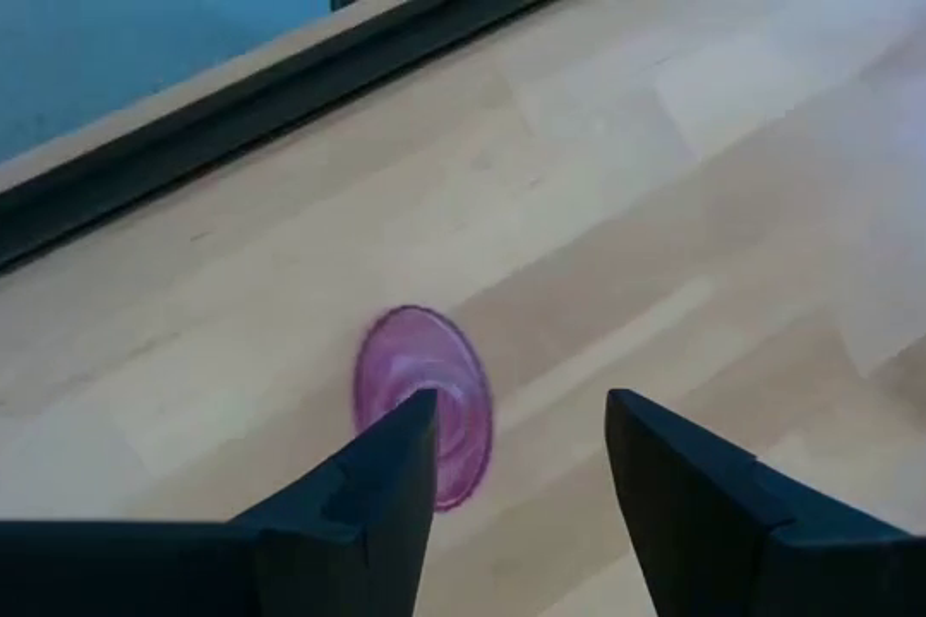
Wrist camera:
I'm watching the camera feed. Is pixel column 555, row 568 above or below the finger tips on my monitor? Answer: Below
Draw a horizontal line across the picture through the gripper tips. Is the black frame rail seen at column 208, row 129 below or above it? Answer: Above
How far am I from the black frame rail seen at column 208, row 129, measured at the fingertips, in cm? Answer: Roughly 17.7 cm
